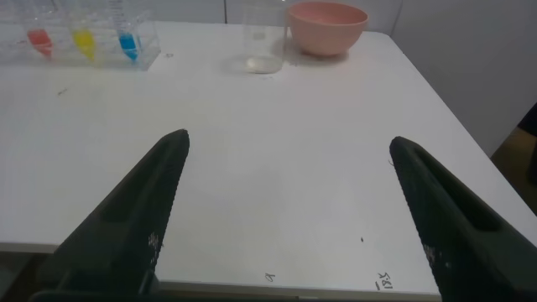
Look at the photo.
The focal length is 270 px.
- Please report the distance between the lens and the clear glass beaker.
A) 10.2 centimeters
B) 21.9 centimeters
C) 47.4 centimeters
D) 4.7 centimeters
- C
